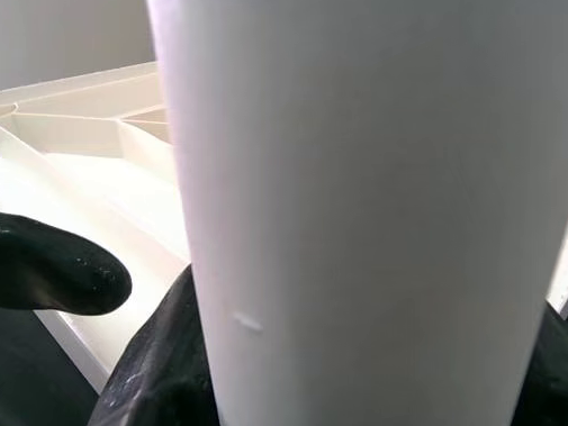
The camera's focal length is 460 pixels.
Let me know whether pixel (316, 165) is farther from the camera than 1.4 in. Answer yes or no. yes
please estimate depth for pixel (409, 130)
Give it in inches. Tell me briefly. Pixel (409, 130) sits about 1.8 in away.
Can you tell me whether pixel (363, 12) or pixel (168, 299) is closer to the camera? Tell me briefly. Pixel (363, 12) is nearer the lens.
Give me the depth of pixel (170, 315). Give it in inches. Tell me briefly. It's roughly 2.5 in from the lens.
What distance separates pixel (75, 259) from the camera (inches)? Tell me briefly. Close to 4.6 in.
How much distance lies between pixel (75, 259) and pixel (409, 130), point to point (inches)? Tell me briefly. Somewhere around 3.9 in.
